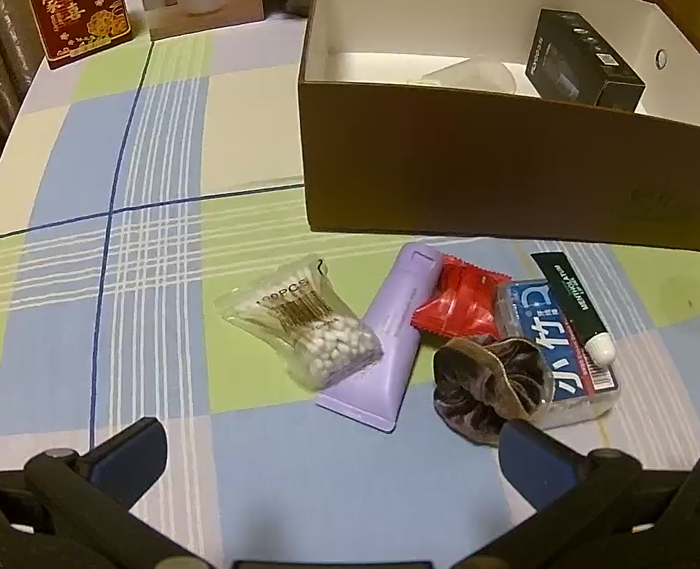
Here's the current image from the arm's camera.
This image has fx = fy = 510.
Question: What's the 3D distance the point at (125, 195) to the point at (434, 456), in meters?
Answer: about 0.293 m

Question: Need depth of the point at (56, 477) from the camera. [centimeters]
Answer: about 7.9 cm

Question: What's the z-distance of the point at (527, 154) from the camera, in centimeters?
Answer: about 28.5 cm

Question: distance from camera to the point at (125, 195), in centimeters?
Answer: about 36.9 cm

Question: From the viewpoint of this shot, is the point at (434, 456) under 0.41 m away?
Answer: yes

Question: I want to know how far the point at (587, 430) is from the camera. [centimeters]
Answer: about 26.5 cm

